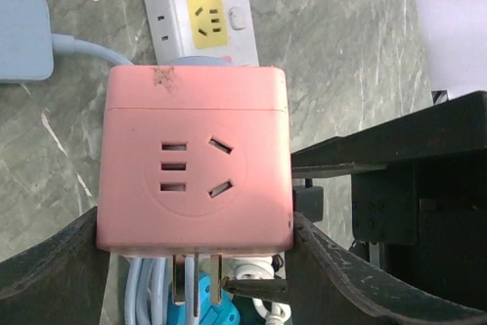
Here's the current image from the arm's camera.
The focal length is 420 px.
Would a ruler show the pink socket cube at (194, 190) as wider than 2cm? Yes
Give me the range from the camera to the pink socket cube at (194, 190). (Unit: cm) 12.0
